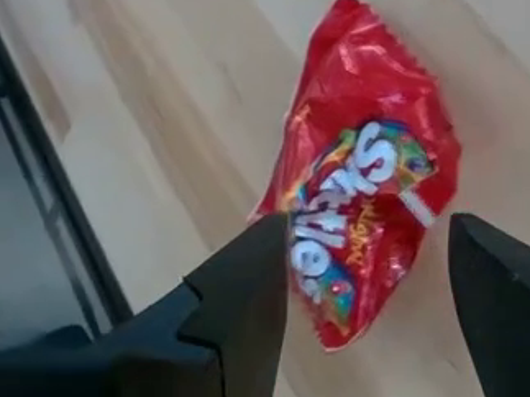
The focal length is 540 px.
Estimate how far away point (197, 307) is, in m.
0.07
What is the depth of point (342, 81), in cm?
13.5
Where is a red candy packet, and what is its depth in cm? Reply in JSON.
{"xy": [365, 174], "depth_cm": 12.8}
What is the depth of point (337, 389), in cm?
16.5
